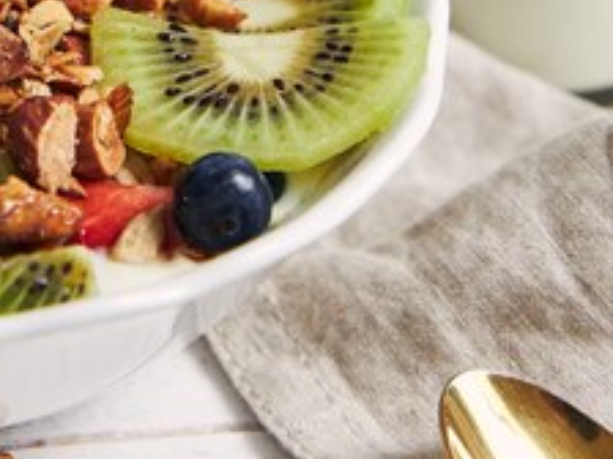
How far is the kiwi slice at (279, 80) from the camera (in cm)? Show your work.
Opposite edges: (91, 59), (424, 67)
Physical size: about 5.2 cm
Size in pixels = sqrt((424 - 91)^2 + (67 - 59)^2) = 333 px
Focal length: about 3630 px
Depth = focal length * physical size / size in pixels = 3630 * 5.2 / 333 = 56.7 cm
